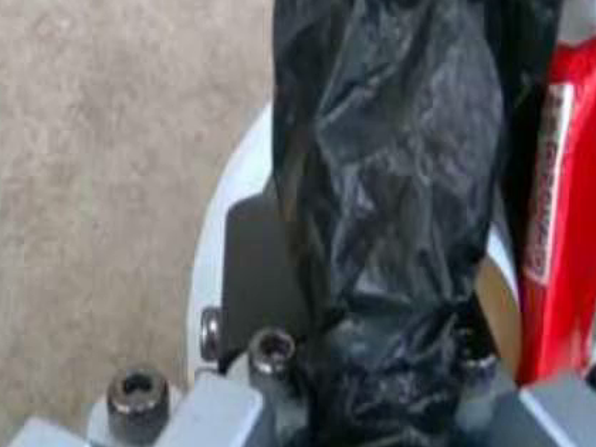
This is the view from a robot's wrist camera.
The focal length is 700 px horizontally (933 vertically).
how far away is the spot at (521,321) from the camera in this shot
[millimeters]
181 mm from the camera.
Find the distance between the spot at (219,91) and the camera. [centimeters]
About 50.7 cm from the camera.
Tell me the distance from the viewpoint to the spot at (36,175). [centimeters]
Estimated at 45.8 cm.
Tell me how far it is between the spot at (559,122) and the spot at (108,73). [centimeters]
Approximately 37.2 cm.
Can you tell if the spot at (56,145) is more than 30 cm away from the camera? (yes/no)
Yes
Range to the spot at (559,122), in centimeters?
18.0 cm.
